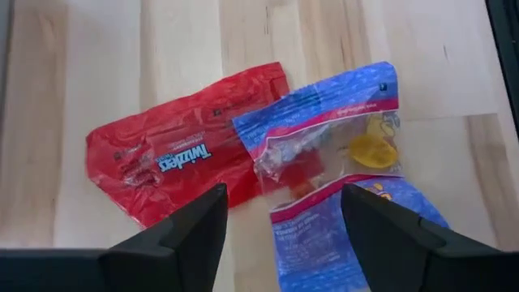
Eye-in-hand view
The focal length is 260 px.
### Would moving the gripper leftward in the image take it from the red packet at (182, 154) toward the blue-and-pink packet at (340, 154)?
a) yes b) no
b

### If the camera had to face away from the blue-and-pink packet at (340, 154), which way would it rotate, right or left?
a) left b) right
a

